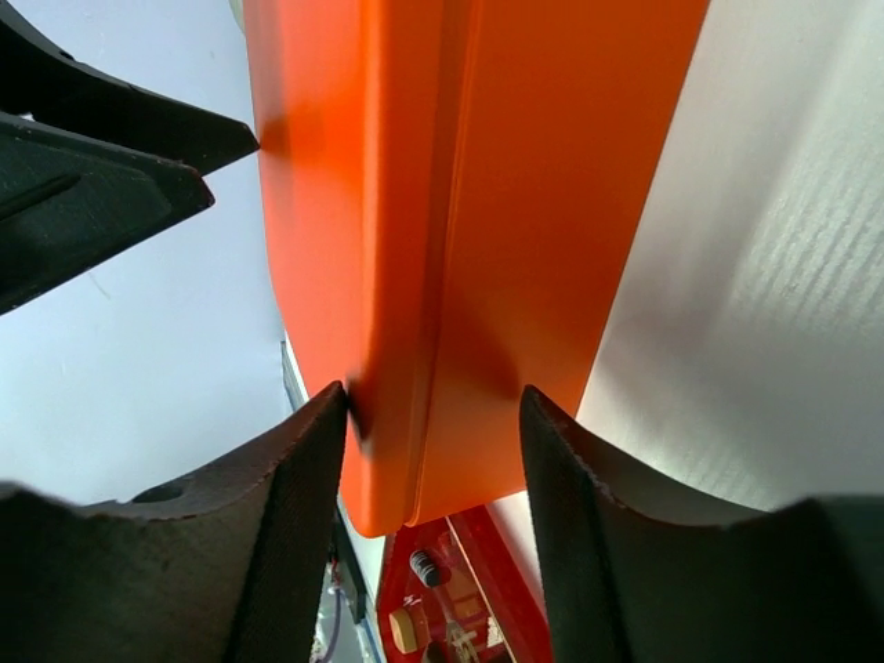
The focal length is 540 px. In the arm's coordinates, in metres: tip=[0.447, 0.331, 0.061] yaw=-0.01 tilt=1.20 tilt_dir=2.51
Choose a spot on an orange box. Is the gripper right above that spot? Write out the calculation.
Orange box: at (462, 148)
Going straight down, the gripper lands at: (562, 372)
Error right in the picture: about 0.030 m, after correcting for the viewing angle (in raw pixels, the point is left of the landing spot)
Error up in the picture: about 0.064 m
Picture right, in the arm's axes = (cos(yaw), sin(yaw)) = (cos(-0.01), sin(-0.01)) = (1.000, -0.010)
Picture up, in the arm's axes = (-sin(yaw), cos(yaw)) = (0.010, 1.000)
Move = error right * picture right + error up * picture up = 0.030 * (1.000, -0.010) + 0.064 * (0.010, 1.000) = (0.031, 0.064) m
New position = tip + move = (0.447, 0.331) + (0.031, 0.064) = (0.478, 0.395) m
Length of the move = sqrt(0.031^2 + 0.064^2) = 0.071 m
Lined up (within 0.02 m)? 0.071 >= 0.02, so no
